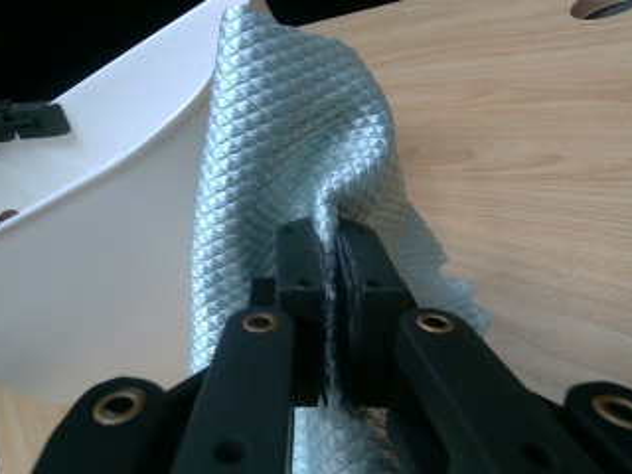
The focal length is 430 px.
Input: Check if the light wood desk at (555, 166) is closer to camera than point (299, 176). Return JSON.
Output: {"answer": false}
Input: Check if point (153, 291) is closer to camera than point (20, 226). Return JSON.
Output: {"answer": false}
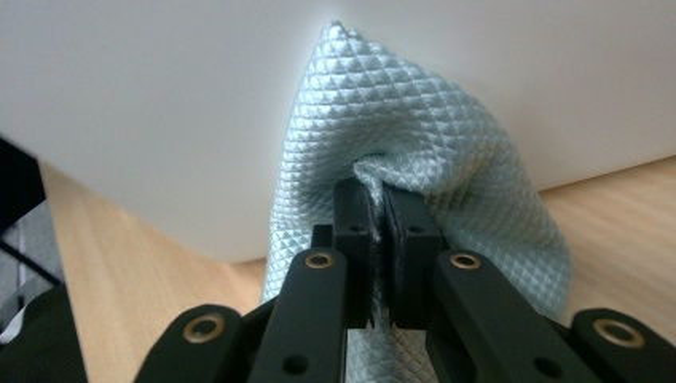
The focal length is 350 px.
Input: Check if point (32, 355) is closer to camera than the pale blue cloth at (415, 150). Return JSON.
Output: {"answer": false}
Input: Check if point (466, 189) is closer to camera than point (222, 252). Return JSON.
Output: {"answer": true}
